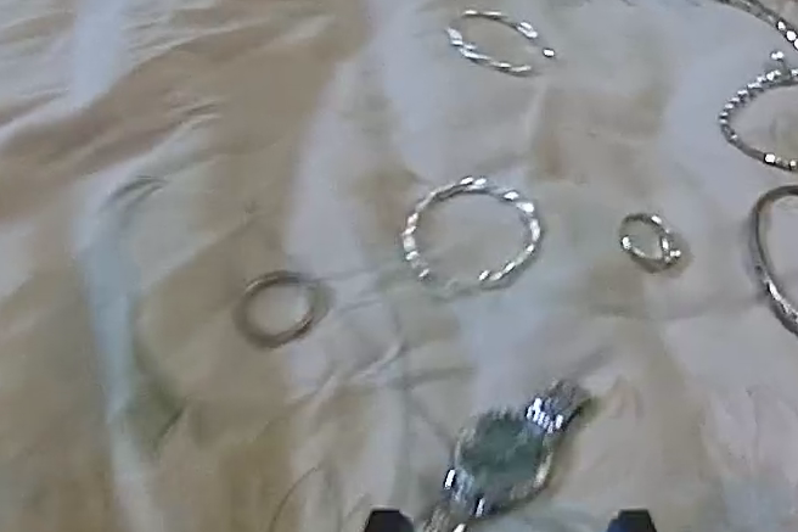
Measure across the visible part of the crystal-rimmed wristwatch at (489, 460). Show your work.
True size ~ 2.3 cm
Opposite edges: (467, 425), (518, 504)
Size in the image = sqrt((518 - 467)**2 + (504 - 425)**2) = 94 px
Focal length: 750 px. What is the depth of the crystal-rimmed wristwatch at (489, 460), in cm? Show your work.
Distance from the camera = focal length * true size / size in the image = 750 * 2.3 / 94 = 18.4 cm
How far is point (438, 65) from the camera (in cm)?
25.0
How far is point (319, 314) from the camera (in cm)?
19.2
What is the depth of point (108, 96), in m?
0.189
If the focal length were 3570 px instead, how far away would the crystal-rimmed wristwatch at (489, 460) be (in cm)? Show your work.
Distance from the camera = focal length * true size / size in the image = 3570 * 2.3 / 94 = 87.4 cm
